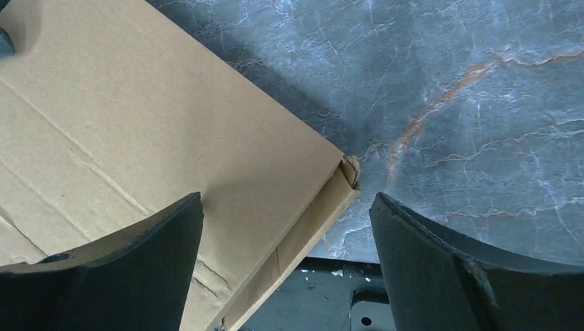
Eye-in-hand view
- which one closer to camera, the box seen at (149, 133) or the spot at pixel (334, 317)? Tell me briefly.
- Closer: the box seen at (149, 133)
- which one closer to camera, the spot at pixel (443, 294) or the spot at pixel (341, 253)? Tell me briefly.
- Closer: the spot at pixel (443, 294)
- which one closer to camera, the spot at pixel (203, 214) or the spot at pixel (246, 39)? Tell me briefly.
- Closer: the spot at pixel (203, 214)
- For this image, determine the depth of the spot at pixel (219, 116). No need to be exact. Tell me briefly.
- It's about 6 inches away.
- Can you tell if the spot at pixel (282, 230) is more than 3 inches away from the camera? Return a boolean.
- True
